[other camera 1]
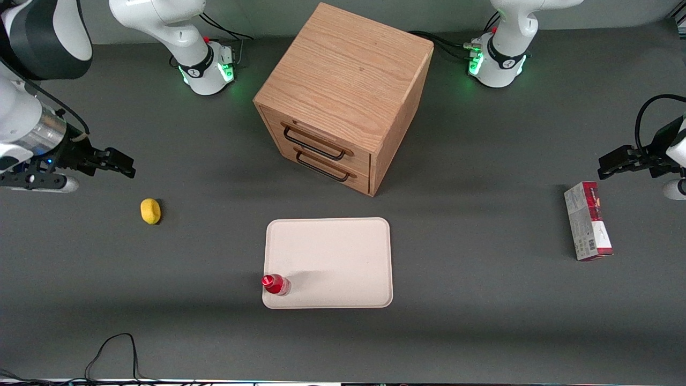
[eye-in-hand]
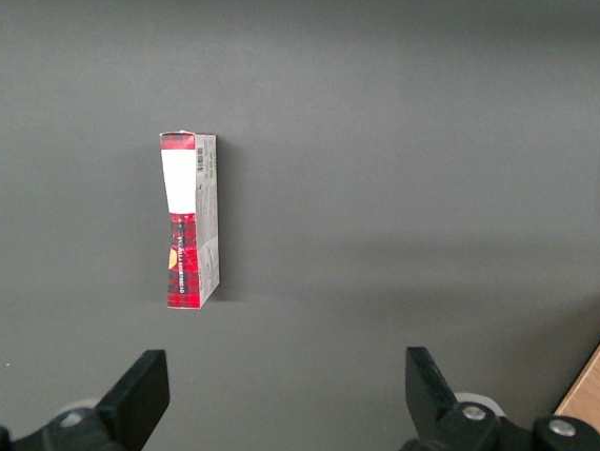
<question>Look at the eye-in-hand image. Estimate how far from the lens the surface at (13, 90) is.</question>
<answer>approximately 54.0 centimetres</answer>
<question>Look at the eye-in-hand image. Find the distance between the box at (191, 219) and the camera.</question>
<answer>approximately 46.4 centimetres</answer>
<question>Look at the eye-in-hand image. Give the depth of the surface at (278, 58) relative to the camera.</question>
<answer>approximately 51.9 centimetres</answer>
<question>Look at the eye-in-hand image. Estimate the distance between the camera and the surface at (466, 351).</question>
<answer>approximately 59.0 centimetres</answer>
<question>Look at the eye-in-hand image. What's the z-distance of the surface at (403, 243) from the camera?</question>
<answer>approximately 56.1 centimetres</answer>
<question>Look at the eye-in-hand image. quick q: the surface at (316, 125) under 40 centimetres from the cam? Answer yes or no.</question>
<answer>no</answer>
